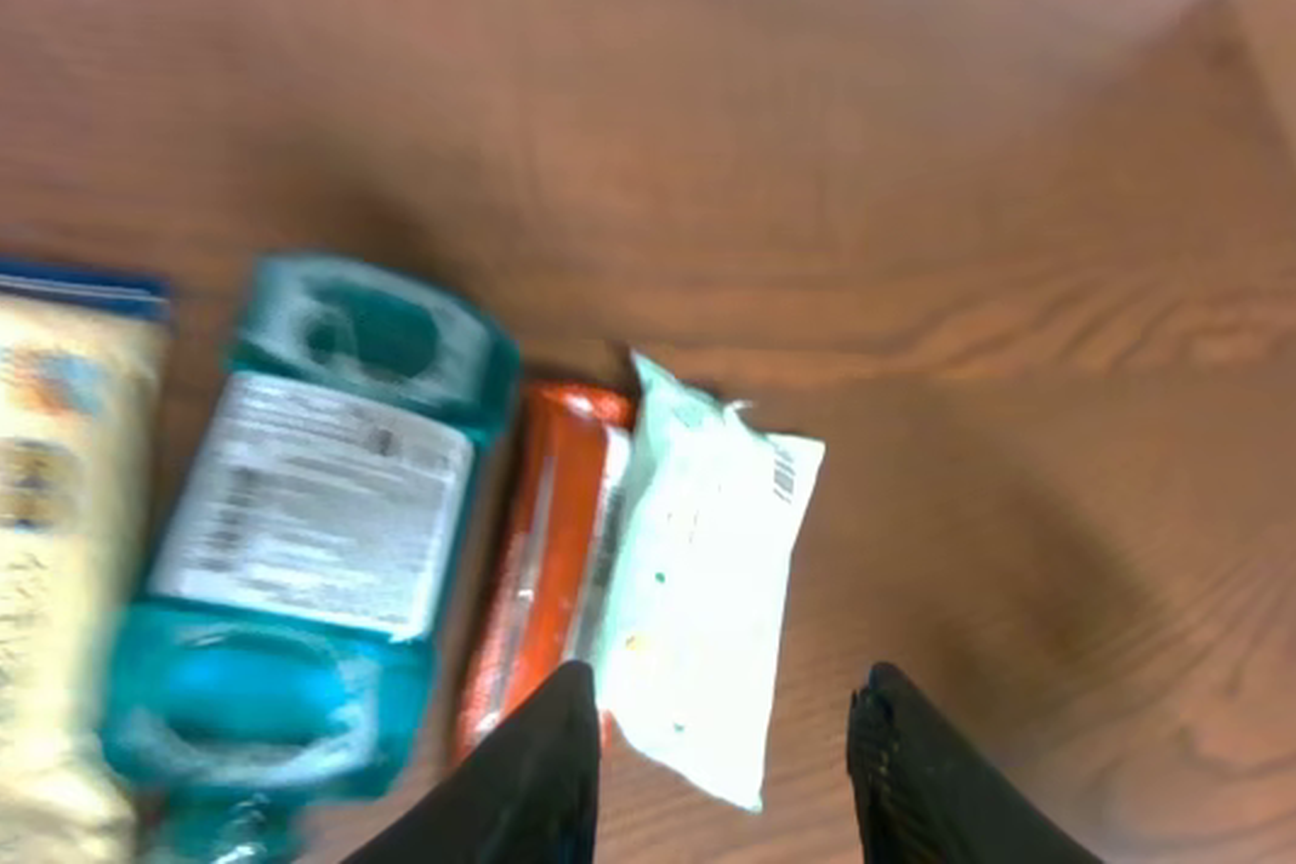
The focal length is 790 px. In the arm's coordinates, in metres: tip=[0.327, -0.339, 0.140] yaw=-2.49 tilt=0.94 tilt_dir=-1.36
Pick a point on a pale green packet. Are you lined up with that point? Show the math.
Pale green packet: at (702, 586)
Going straight down, the gripper lands at: (439, 713)
Offset right in the image ≈ 0.063 m
Offset up in the image ≈ 0.036 m
Image right, in the arm's axes = (cos(yaw), sin(yaw)) = (cos(-2.49), sin(-2.49)) = (-0.795, -0.606)
Image up, in the arm's axes = (-sin(yaw), cos(yaw)) = (0.606, -0.795)
Move = offset right × image right + offset up × image up = 0.063 × (-0.795, -0.606) + 0.036 × (0.606, -0.795) = (-0.028, -0.067) m
New position = tip + move = (0.327, -0.339) + (-0.028, -0.067) = (0.299, -0.406) m
Distance to move = √((-0.028)² + (-0.067)²) = 0.073 m
Lined up (within 0.02 m)? 0.073 ≥ 0.02, so no
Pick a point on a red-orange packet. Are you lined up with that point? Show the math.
Red-orange packet: at (540, 573)
Going straight down, the gripper lands at: (439, 713)
Offset right in the image ≈ 0.016 m
Offset up in the image ≈ 0.036 m
Image right, in the arm's axes = (cos(yaw), sin(yaw)) = (cos(-2.49), sin(-2.49)) = (-0.795, -0.606)
Image up, in the arm's axes = (-sin(yaw), cos(yaw)) = (0.606, -0.795)
Move = offset right × image right + offset up × image up = 0.016 × (-0.795, -0.606) + 0.036 × (0.606, -0.795) = (0.009, -0.038) m
New position = tip + move = (0.327, -0.339) + (0.009, -0.038) = (0.336, -0.377) m
Distance to move = √(0.009² + (-0.038)²) = 0.039 m
Lined up (within 0.02 m)? 0.039 ≥ 0.02, so no
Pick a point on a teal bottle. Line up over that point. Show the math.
Teal bottle: at (302, 561)
Going straight down, the gripper lands at: (439, 713)
Offset right in the image ≈ -0.043 m
Offset up in the image ≈ 0.031 m
Image right, in the arm's axes = (cos(yaw), sin(yaw)) = (cos(-2.49), sin(-2.49)) = (-0.795, -0.606)
Image up, in the arm's axes = (-sin(yaw), cos(yaw)) = (0.606, -0.795)
Move = offset right × image right + offset up × image up = -0.043 × (-0.795, -0.606) + 0.031 × (0.606, -0.795) = (0.053, 0.001) m
New position = tip + move = (0.327, -0.339) + (0.053, 0.001) = (0.380, -0.338) m
Distance to move = √(0.053² + 0.001²) = 0.053 m
Already lined up (within 0.02 m)? 0.053 ≥ 0.02, so no
